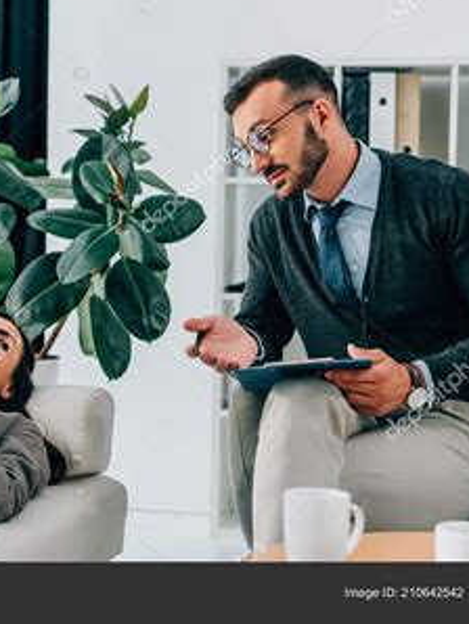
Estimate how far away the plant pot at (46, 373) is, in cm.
247.3
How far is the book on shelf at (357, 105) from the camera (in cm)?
261.5
